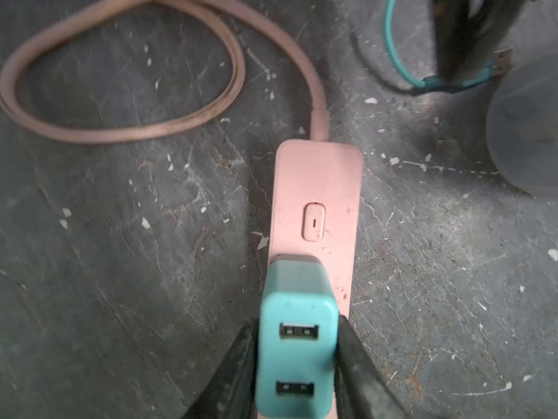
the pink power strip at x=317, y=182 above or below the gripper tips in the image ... above
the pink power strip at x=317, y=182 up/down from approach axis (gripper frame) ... 0.043 meters up
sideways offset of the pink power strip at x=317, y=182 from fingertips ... 0.011 meters to the right
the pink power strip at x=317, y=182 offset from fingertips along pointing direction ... 0.045 meters
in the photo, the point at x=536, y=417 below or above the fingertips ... below
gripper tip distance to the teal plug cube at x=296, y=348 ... 0.021 meters
